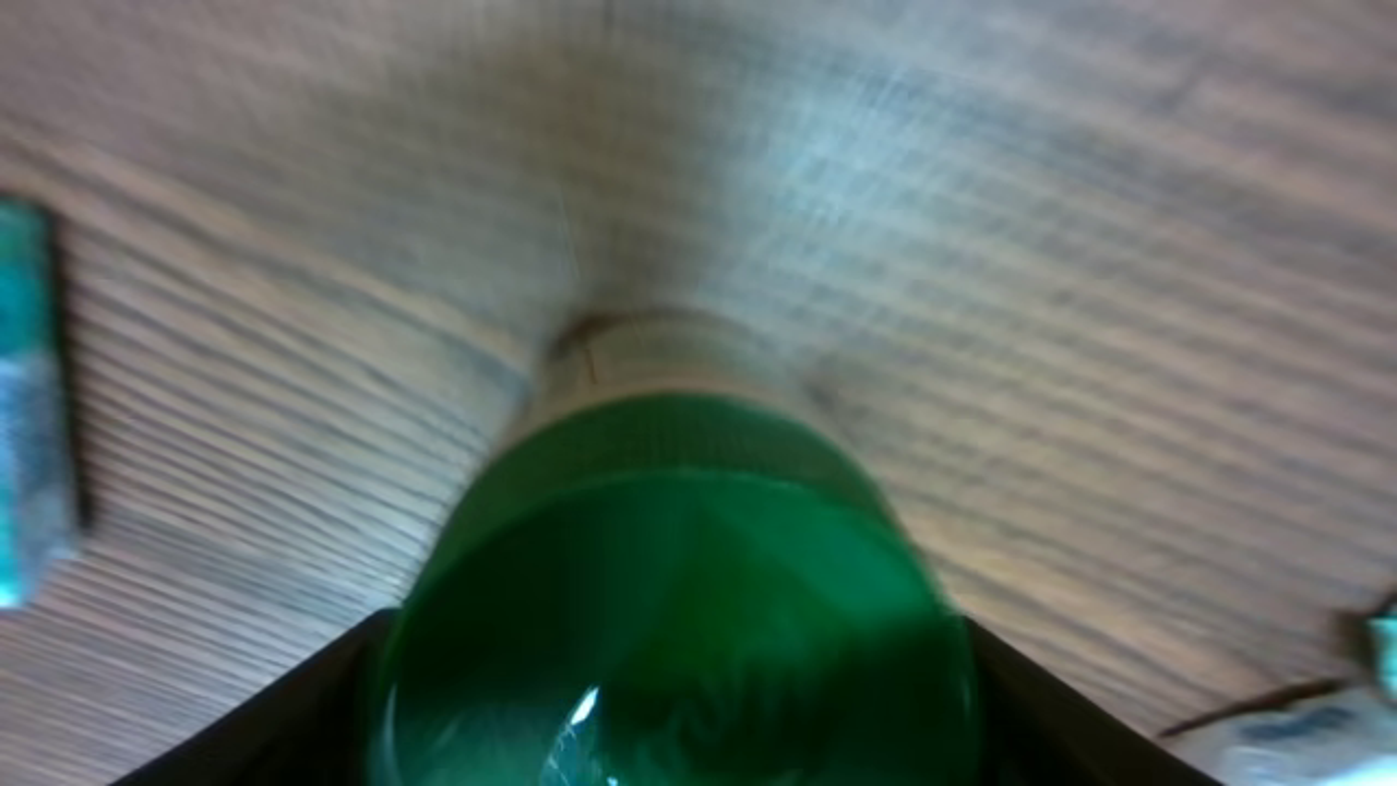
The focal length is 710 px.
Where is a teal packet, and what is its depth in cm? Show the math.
Pixel: (36, 457)
Edges: (39, 210), (39, 581)
Size in pixels = 581 - 210 = 371 px
Actual size ~ 7.3 cm
Depth = focal length * actual size / size in pixels = 710 * 7.3 / 371 = 14.0 cm
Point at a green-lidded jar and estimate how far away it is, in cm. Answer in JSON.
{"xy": [682, 625], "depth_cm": 7.1}
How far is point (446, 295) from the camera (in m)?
0.144
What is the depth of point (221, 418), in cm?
14.9
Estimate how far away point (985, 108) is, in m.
0.138
